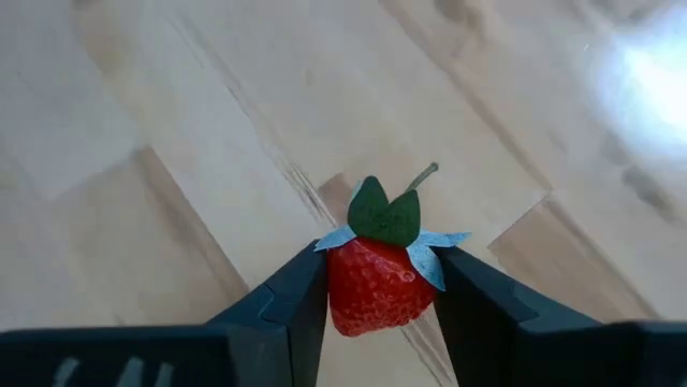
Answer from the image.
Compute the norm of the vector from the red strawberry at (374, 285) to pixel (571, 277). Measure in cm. 10.5 centimeters
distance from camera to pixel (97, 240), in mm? 130 millimeters
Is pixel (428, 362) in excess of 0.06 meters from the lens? yes
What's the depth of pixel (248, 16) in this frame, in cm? 15.7 centimeters
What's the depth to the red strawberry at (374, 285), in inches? 3.4 inches
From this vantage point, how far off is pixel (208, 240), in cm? 13.4 centimeters
